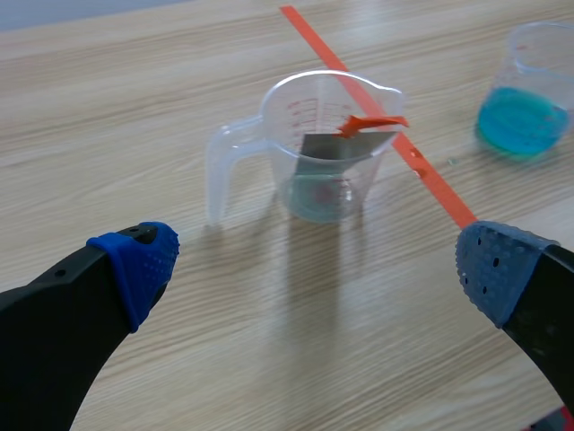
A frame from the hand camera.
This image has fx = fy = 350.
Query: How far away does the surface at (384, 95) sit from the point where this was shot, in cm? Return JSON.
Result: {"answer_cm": 24.4}
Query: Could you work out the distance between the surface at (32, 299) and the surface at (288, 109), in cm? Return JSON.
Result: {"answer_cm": 23.7}
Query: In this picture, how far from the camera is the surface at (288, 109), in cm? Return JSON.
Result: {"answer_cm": 27.3}
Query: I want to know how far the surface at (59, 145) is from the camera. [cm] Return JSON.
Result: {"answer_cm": 33.5}
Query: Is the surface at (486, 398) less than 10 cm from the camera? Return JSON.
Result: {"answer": false}
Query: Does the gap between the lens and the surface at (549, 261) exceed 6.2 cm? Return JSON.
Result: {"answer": true}
